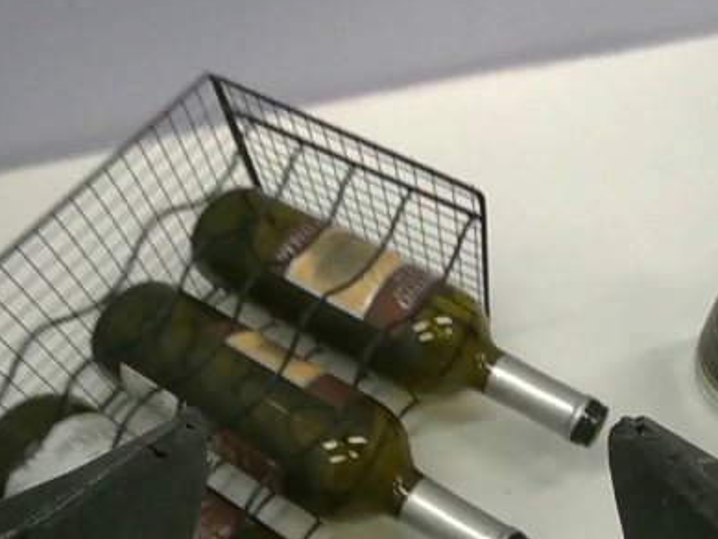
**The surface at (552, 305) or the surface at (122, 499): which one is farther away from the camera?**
The surface at (552, 305)

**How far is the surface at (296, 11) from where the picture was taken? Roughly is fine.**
60 cm

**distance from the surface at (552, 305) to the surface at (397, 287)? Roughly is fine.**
14 cm

